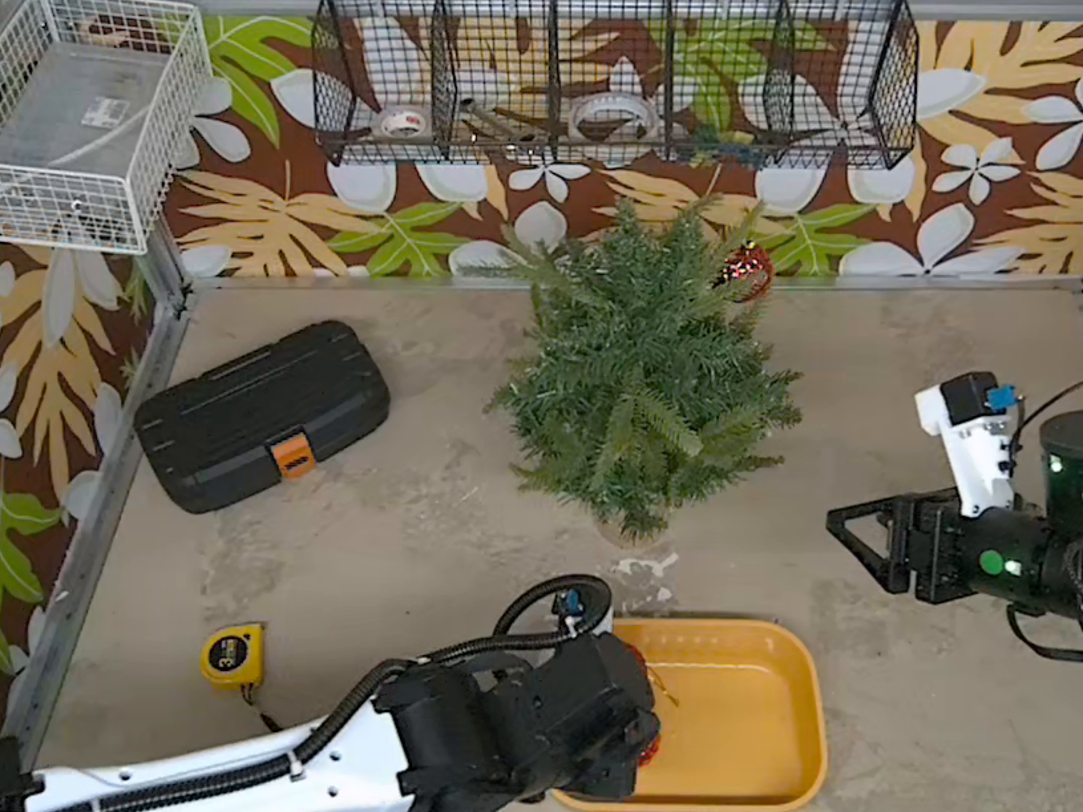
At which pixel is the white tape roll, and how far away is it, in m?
(614, 114), 1.002 m
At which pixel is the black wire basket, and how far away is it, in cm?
(443, 53), 98.1 cm
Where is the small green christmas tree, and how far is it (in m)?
(639, 384), 0.773 m
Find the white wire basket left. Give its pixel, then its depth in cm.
(56, 120), 87.2 cm
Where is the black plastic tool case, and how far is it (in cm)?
(235, 427), 102.4 cm
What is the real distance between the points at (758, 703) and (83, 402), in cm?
78.2
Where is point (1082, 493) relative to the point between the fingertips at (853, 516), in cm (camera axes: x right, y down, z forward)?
7.8, -3.7, -18.0
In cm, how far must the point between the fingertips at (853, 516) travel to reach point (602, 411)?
20.6
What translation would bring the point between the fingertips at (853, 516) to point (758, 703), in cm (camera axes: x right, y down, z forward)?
-4.2, 19.4, 16.7
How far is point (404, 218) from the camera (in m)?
1.201
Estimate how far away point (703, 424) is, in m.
0.817
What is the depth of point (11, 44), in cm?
87.4
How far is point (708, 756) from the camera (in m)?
0.845
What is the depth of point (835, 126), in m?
1.106
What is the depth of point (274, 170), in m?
1.136
